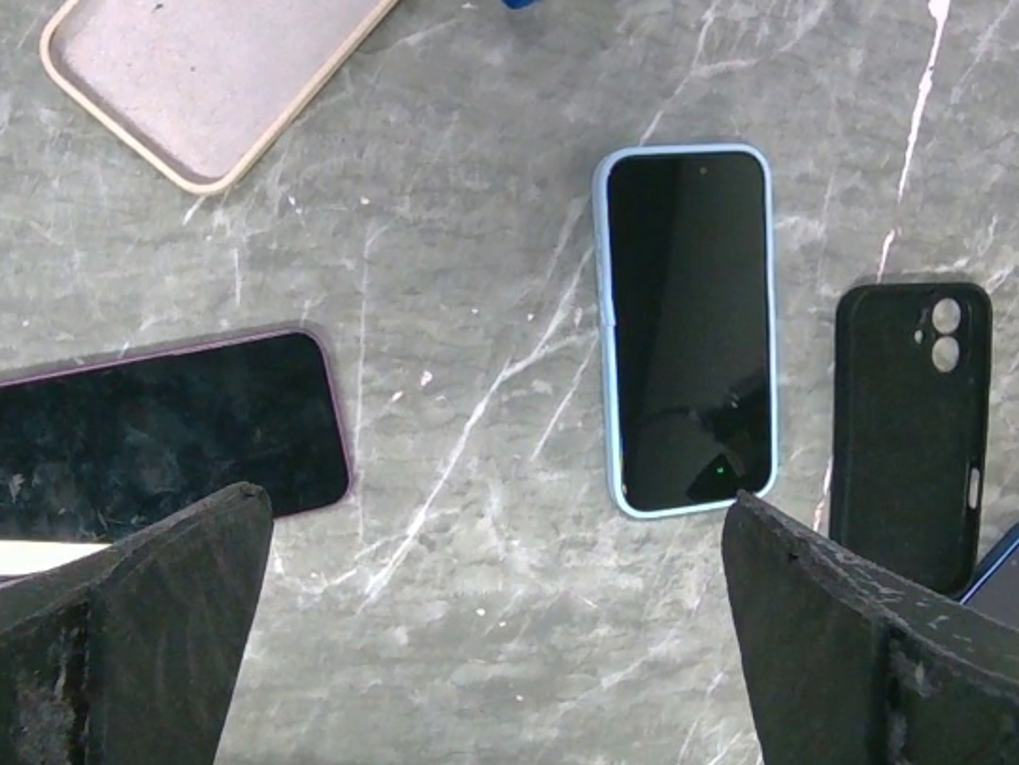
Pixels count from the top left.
Prompt: If I pad the canvas so the phone near x=680, y=195 ends up centred, which side needs the extra padding, left or right?
Response: Right

Prompt: If this photo were flipped horizontally, which side would the beige case near x=197, y=38 be on, right or left?
Response: Right

